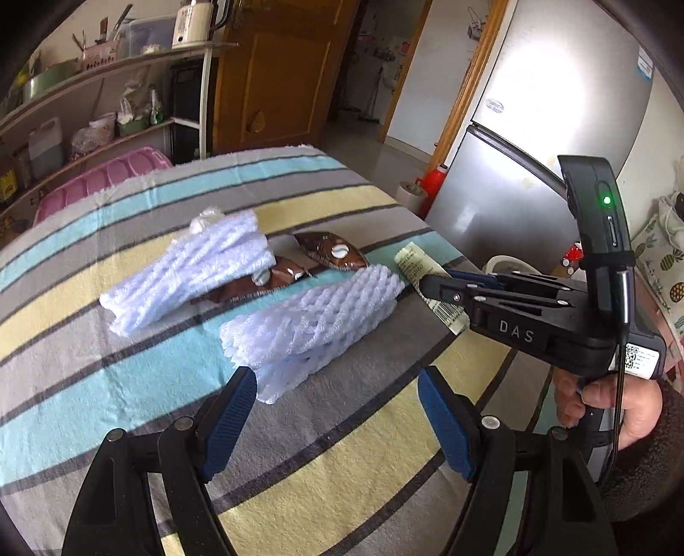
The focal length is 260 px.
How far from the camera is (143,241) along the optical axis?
17.9 centimetres

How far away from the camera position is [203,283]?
12.7cm

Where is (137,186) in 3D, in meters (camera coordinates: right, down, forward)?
(-0.242, -0.135, 0.225)

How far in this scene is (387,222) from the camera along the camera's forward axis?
270mm

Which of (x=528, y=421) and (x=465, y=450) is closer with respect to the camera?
(x=465, y=450)

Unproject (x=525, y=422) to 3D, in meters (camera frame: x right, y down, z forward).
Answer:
(0.145, 0.096, 0.150)

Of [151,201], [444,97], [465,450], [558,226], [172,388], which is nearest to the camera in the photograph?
[465,450]

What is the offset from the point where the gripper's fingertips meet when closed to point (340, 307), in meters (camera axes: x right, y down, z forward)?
(0.001, -0.030, 0.017)

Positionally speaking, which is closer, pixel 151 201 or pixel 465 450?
pixel 465 450

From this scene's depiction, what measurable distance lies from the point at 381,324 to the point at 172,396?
143 mm

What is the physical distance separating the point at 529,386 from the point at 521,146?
0.725 meters

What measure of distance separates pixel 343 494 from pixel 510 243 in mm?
867

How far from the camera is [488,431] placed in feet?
0.218

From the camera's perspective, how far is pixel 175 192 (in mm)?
232

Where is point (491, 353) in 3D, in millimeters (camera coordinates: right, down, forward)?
(125, 45, 187)

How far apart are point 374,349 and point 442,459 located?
85mm

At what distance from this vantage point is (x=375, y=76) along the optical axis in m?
2.595

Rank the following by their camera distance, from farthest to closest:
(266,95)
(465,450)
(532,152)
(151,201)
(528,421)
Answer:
(266,95) → (532,152) → (151,201) → (528,421) → (465,450)

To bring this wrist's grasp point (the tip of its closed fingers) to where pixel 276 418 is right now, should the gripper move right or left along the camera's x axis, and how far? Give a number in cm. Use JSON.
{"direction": "left", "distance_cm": 3.3}

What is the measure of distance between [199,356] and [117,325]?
2.20 inches

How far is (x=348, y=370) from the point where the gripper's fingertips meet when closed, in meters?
0.026

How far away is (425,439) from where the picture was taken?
0.438 feet

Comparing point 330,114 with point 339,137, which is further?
point 330,114

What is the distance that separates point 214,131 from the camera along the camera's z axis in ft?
2.890

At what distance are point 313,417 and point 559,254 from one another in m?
0.893

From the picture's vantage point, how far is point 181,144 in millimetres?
901

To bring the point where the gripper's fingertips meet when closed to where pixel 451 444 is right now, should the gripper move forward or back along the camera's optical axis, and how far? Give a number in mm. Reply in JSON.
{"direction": "back", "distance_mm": 56}
